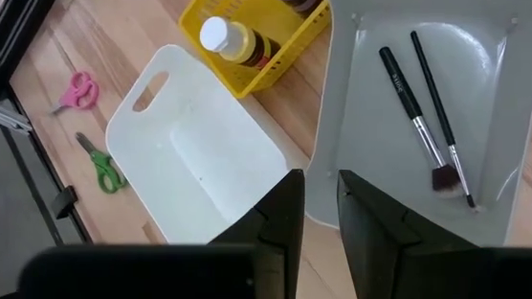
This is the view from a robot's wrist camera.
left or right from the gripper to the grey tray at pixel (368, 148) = Right.
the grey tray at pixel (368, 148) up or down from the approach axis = Down.
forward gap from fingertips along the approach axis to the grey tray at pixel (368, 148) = 6.8 inches.
